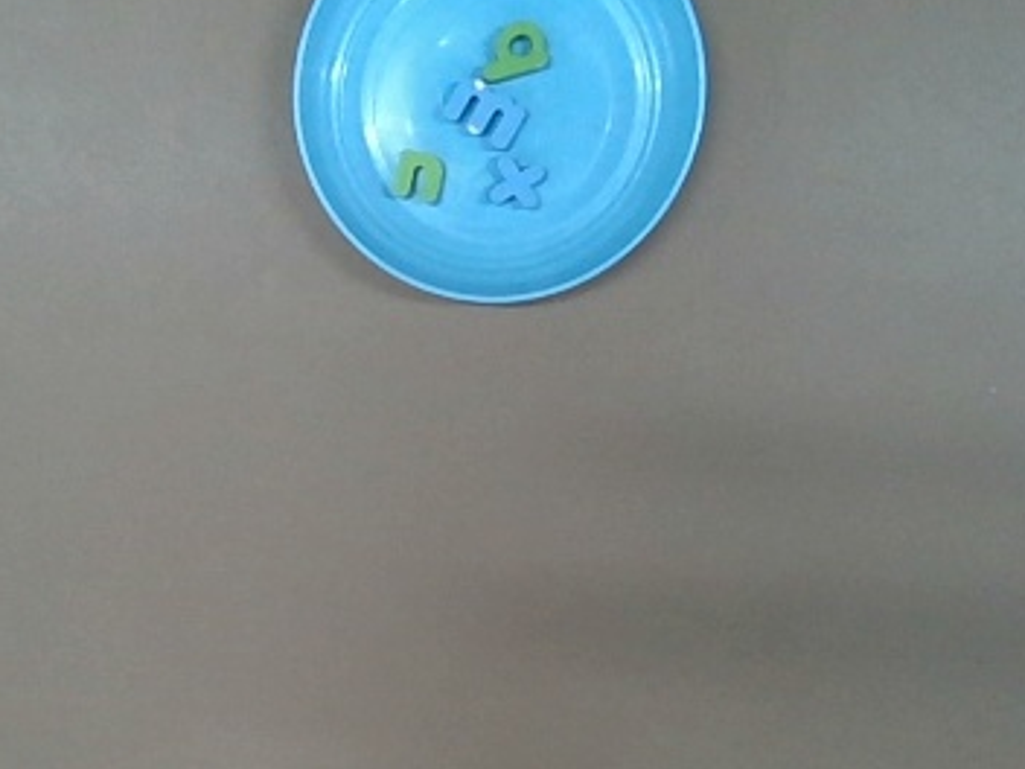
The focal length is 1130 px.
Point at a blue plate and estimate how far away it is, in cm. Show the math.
Pixel: (502, 50)
Opposite edges: (295, 90), (706, 90)
Size in pixels = 706 - 295 = 411 px
Actual size ≈ 19.9 cm
Distance = focal length * actual size / size in pixels = 1130 * 19.9 / 411 = 54.7 cm
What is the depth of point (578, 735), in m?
0.63
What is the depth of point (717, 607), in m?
0.61
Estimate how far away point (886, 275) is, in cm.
57.7
